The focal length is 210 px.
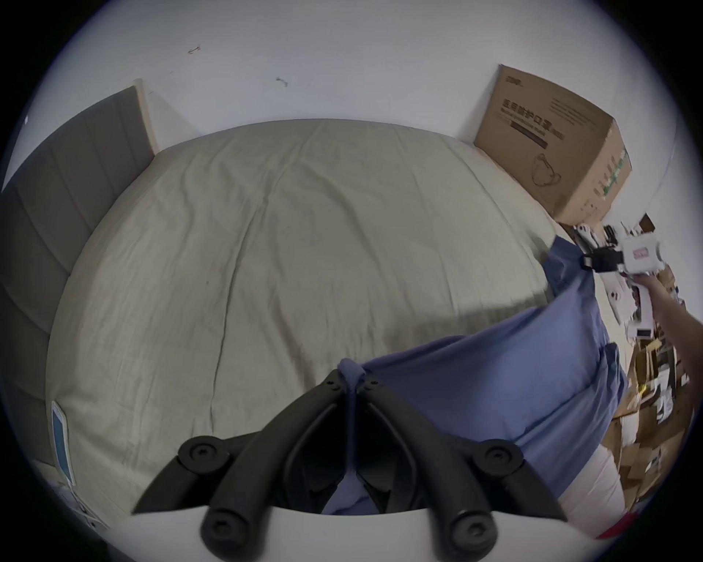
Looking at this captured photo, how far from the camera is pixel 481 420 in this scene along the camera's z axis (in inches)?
5.75

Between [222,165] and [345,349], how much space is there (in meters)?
0.49

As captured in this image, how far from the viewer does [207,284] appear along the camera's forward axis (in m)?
0.21

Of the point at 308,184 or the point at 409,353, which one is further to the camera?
the point at 308,184

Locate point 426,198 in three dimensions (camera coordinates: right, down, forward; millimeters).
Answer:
(143, -161, 363)

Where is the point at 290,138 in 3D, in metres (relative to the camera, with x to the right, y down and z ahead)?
(-0.177, -0.413, 0.489)

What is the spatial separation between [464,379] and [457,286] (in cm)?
12.7

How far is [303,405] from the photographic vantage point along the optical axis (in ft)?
0.23

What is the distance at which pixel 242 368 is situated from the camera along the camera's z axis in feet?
0.56

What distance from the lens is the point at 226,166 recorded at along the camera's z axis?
379mm

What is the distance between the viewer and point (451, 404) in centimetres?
15.3

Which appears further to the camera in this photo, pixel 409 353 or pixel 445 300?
pixel 445 300

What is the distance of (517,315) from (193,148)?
954 millimetres

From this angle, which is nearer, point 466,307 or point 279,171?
point 466,307

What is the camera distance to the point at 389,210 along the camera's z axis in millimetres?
321

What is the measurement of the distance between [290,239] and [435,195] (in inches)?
11.72

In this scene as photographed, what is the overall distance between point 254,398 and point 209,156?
0.61 meters

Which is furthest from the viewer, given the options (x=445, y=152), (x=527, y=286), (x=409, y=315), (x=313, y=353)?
(x=445, y=152)

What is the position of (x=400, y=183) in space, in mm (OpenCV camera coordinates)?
(98, -196, 380)

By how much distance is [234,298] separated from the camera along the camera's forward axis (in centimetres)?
20.9

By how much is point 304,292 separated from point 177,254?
20.7 cm

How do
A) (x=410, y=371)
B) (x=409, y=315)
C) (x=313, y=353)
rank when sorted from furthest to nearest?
(x=409, y=315) → (x=313, y=353) → (x=410, y=371)

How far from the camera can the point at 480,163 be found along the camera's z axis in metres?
0.60
